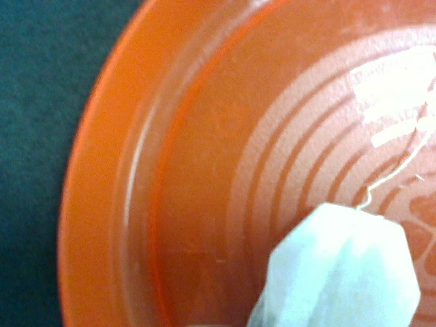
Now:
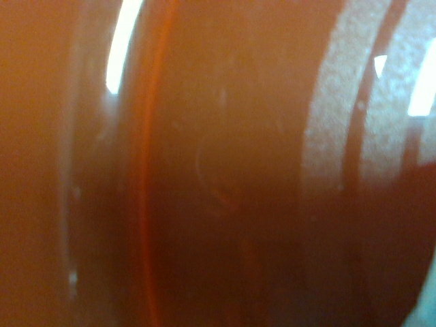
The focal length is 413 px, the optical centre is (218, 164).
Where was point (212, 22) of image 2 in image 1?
[182, 166]
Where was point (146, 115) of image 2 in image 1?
[154, 210]
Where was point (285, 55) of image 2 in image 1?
[215, 179]
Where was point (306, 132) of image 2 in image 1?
[227, 214]
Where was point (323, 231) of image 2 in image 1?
[237, 258]
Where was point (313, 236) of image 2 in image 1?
[232, 261]
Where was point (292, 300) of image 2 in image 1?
[225, 291]
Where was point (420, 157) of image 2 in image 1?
[278, 223]
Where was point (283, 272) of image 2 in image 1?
[220, 278]
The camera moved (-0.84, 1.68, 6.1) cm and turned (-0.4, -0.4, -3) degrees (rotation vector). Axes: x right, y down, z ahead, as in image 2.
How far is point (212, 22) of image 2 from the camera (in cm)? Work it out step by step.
In image 1: (182, 166)
Lens distortion: small
Corrected for the turn = (182, 166) rotated by (0.4, 0.4, 3) degrees = (185, 161)
Shift in y = 161 − 22 = 139 px
Pixels from centre = 161 − 164 = -3 px
Depth = (focal length × move down − pixels from centre × move ahead) ÷ shift = (413 × 1.68 − (-3) × 6.1) ÷ 139 = (693.84 − (-18.3)) ÷ 139 = 712.14 ÷ 139 = 5.1 cm
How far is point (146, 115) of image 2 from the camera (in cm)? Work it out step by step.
In image 1: (154, 210)
Lens distortion: small
Corrected for the turn = (154, 210) rotated by (0.4, 0.4, 3) degrees = (155, 204)
Shift in y = 204 − 115 = 89 px
Pixels from centre = 204 − 164 = 40 px
Depth = (focal length × move down − pixels from centre × move ahead) ÷ shift = (413 × 1.68 − 40 × 6.1) ÷ 89 = (693.84 − 244) ÷ 89 = 449.84 ÷ 89 = 5.1 cm
